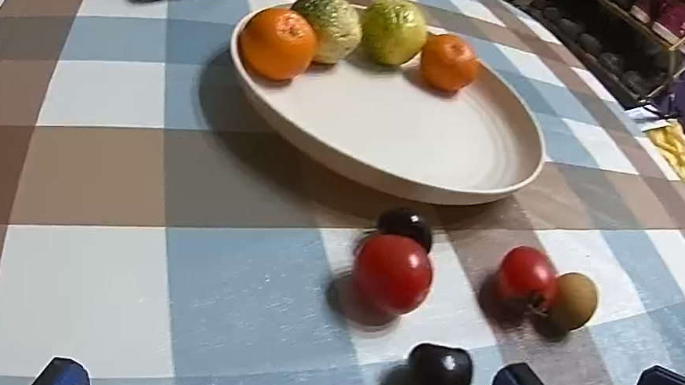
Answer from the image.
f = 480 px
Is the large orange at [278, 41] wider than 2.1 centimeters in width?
Yep.
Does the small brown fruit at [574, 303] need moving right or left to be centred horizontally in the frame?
left
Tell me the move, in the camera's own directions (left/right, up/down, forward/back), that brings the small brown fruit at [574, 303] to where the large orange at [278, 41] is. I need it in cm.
left: 13.3 / up: 13.5 / forward: 6.3
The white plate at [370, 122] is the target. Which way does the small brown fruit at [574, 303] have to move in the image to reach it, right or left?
left
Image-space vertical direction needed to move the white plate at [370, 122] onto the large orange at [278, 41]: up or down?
up
